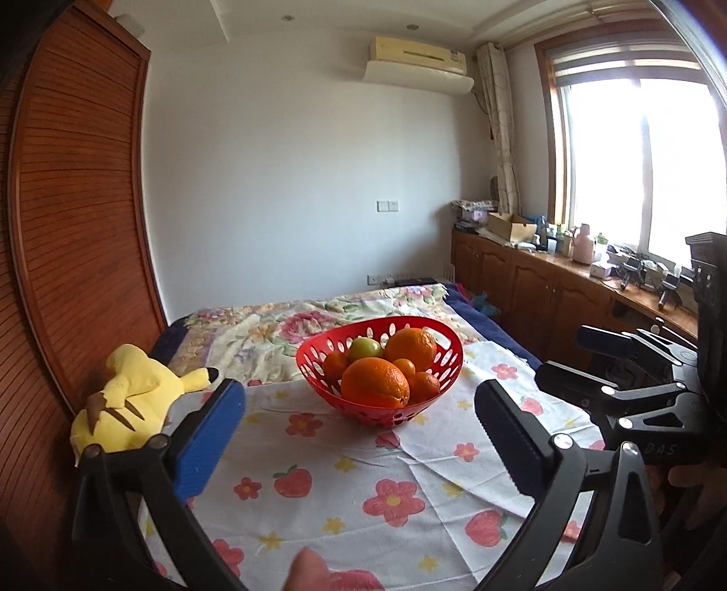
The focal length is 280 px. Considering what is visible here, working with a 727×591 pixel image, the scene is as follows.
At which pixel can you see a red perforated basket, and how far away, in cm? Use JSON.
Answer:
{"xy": [450, 362], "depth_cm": 40.0}

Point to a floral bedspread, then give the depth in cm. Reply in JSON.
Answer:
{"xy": [273, 328], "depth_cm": 120.2}

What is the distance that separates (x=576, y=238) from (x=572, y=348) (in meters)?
0.631

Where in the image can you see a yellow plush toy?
(130,398)

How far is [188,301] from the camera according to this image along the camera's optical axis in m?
2.001

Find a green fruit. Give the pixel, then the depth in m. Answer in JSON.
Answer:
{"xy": [365, 349], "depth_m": 0.410}

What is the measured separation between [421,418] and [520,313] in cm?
150.5

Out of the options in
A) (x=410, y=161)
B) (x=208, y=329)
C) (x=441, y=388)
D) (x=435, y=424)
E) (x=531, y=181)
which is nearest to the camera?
(x=441, y=388)

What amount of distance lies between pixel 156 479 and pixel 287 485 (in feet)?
0.952

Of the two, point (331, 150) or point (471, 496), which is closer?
point (471, 496)

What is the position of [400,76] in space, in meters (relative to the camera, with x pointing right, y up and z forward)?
(0.291, 1.652, 1.541)

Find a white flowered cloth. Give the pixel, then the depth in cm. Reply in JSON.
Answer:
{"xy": [364, 482], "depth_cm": 28.4}

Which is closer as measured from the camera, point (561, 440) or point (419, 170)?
point (561, 440)

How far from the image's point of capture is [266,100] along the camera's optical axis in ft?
5.100

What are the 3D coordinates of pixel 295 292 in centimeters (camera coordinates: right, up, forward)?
(-52.8, 7.2, 218.4)

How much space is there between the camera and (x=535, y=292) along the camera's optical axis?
1415 millimetres

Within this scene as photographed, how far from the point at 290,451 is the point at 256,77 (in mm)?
2269

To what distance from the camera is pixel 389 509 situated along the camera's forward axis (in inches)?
9.73

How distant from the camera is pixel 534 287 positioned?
141.7 cm

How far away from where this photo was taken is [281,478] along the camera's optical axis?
0.942ft

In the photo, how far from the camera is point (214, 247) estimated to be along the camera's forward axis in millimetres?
1896

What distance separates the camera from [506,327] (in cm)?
172.7
